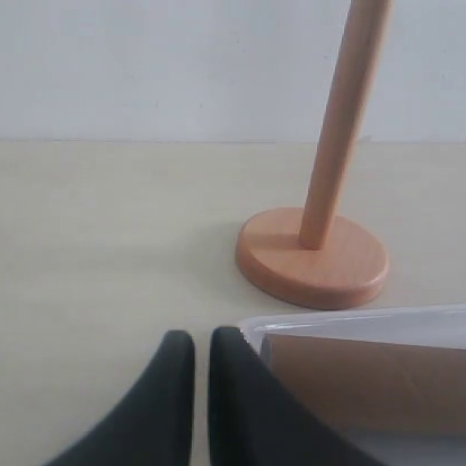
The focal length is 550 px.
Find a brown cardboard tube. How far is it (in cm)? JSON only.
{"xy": [358, 384], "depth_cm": 30.5}
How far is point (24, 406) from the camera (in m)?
0.338
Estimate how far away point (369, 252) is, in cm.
47.9
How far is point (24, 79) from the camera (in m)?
0.630
